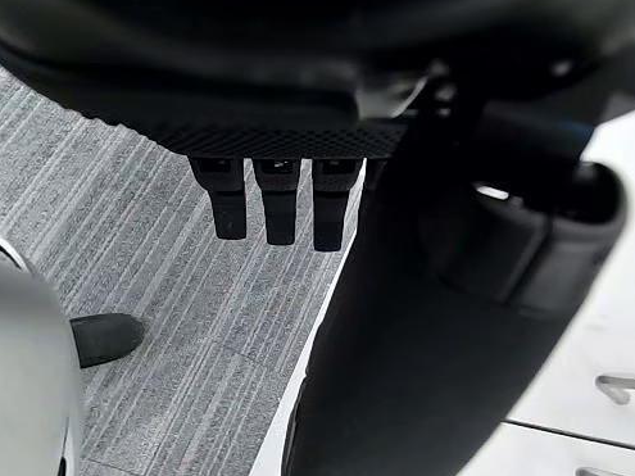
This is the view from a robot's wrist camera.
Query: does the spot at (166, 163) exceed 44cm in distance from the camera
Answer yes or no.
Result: Yes
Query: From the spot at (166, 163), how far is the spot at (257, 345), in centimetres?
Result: 33.6cm
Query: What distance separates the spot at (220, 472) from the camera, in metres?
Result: 0.553m
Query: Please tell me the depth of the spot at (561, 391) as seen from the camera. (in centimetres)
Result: 28.4cm
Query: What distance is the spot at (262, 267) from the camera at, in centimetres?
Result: 66.7cm
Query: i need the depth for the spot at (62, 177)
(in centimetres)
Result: 56.0cm
